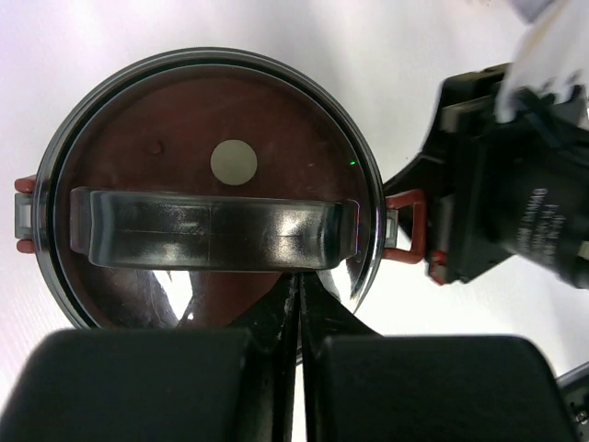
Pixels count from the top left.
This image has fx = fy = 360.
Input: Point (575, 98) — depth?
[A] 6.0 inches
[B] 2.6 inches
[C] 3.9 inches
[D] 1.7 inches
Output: [A]
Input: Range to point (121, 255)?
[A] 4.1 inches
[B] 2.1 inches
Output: [A]
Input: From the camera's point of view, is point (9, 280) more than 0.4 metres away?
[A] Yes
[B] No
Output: [B]
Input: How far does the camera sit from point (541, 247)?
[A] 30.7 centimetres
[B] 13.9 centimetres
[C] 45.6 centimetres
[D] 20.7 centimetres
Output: [B]
